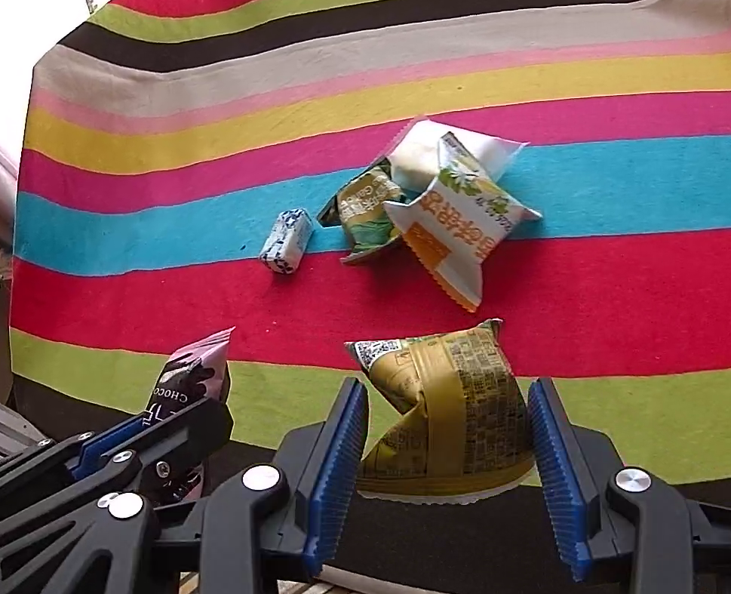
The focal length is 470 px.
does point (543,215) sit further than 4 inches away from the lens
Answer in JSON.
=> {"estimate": true}
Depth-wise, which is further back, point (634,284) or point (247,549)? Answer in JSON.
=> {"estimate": "point (634,284)"}
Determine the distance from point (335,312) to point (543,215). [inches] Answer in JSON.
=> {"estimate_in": 4.5}
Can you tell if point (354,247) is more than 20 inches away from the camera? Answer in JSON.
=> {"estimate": false}
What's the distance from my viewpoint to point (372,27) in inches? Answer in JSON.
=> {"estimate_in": 14.5}
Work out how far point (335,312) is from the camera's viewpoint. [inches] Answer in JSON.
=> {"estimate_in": 9.3}
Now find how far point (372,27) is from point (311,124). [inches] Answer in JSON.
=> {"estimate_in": 4.7}
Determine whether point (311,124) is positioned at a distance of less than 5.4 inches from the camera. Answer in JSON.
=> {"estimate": false}
